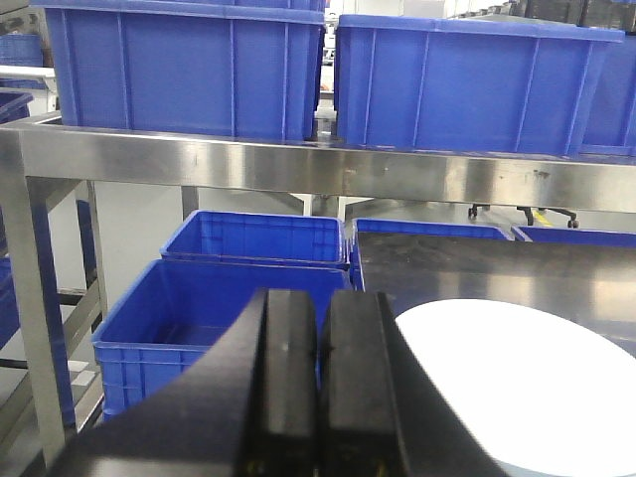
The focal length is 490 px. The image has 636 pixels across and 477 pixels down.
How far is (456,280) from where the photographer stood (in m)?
0.537

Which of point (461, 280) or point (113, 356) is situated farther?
point (113, 356)

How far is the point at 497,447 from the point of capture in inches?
11.03

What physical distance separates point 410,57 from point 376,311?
565 mm

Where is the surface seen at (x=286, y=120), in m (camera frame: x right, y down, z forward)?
(-0.028, -0.121, 0.621)

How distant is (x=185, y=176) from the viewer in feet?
1.948

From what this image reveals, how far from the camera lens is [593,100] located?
65.1 cm

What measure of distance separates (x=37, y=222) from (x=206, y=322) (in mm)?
652

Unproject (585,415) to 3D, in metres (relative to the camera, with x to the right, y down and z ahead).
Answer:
(0.171, 0.123, 0.309)

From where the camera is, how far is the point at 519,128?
64.2 cm

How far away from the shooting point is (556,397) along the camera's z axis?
324 mm

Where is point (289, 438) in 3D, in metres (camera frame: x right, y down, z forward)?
(-0.003, 0.034, 0.077)

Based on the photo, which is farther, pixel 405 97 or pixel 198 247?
pixel 198 247

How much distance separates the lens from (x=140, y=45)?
59.2 centimetres

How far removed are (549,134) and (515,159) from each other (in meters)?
0.099

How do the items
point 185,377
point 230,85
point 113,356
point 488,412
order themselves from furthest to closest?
point 113,356, point 230,85, point 488,412, point 185,377

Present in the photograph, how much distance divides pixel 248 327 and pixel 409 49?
576 mm

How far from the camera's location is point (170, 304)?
1.237 m

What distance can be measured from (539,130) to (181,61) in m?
0.459

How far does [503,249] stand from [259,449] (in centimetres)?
61.2

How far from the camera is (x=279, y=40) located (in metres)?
0.592

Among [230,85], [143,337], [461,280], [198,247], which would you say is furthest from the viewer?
[198,247]

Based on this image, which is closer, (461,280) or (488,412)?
(488,412)
